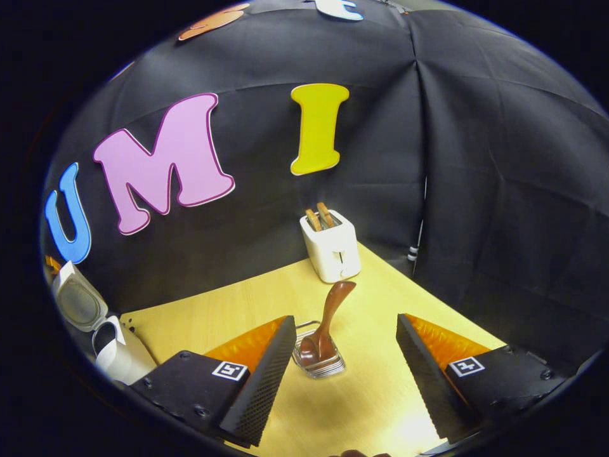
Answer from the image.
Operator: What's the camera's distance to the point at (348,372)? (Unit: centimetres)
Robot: Estimated at 28.5 centimetres.
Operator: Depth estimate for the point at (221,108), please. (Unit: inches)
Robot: It's about 14.5 inches away.
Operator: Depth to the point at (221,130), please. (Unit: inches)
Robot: It's about 15.8 inches away.
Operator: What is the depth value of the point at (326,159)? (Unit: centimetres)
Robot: 58.0 centimetres from the camera.
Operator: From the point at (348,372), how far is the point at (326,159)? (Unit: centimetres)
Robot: The distance is about 61.4 centimetres.
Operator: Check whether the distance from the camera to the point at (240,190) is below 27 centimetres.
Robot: no
